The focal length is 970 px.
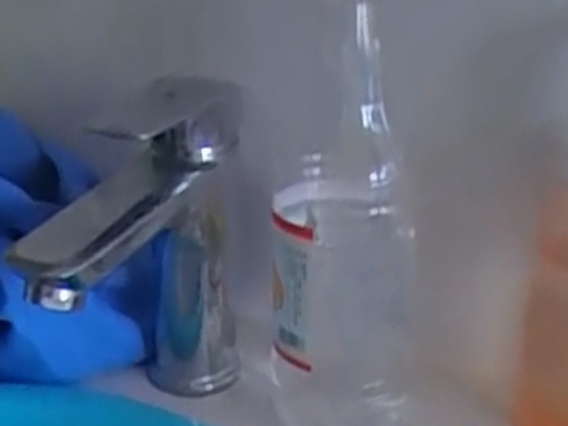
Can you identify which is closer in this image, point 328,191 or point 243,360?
point 328,191

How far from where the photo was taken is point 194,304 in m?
0.51

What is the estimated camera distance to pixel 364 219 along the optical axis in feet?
1.57

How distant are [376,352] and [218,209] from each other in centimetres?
10.9

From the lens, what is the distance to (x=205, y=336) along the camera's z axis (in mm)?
519

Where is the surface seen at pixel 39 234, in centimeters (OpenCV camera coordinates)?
(-9.5, 0.9, 37.1)

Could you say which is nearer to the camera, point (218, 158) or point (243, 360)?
point (218, 158)

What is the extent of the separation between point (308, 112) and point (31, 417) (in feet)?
0.66

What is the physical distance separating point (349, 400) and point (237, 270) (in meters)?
0.09

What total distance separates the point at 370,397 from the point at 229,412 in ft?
0.25

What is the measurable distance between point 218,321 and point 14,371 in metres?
0.11

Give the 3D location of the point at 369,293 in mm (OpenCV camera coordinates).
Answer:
(42, 40, 495)

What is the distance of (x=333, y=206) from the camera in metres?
0.47

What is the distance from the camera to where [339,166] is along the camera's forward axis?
0.46 meters

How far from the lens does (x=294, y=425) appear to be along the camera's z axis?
19.16 inches

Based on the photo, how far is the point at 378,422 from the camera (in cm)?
47.4

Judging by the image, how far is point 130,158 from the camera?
44.9 centimetres

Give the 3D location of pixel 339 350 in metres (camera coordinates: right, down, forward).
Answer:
(0.027, 0.069, 0.495)

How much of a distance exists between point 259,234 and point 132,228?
9.8 centimetres

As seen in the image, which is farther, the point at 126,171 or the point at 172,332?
the point at 172,332

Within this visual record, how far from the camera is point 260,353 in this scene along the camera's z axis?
52.4cm
